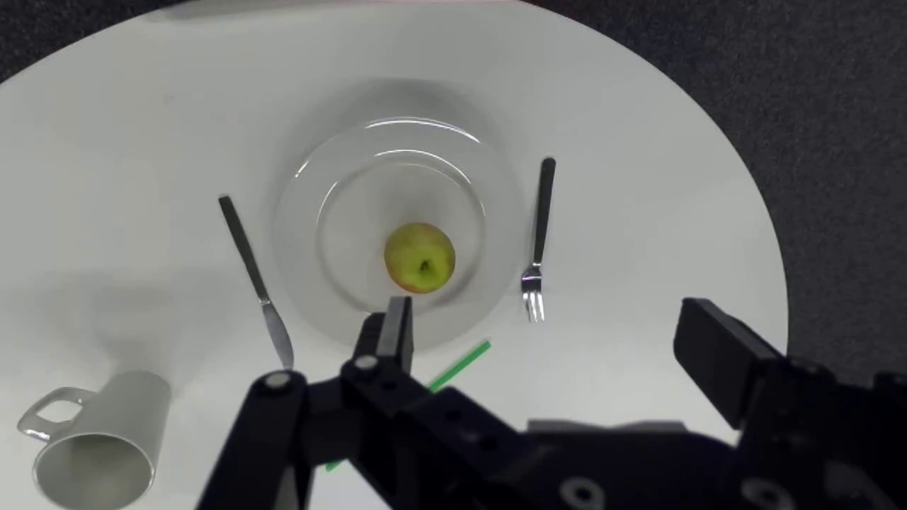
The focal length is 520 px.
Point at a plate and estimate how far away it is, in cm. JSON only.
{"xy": [404, 171], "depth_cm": 49.6}
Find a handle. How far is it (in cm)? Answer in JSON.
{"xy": [546, 179], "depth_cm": 54.0}
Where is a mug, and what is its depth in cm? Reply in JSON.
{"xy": [96, 462], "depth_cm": 48.0}
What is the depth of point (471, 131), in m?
0.50
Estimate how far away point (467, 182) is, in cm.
51.5
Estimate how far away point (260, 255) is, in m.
0.49
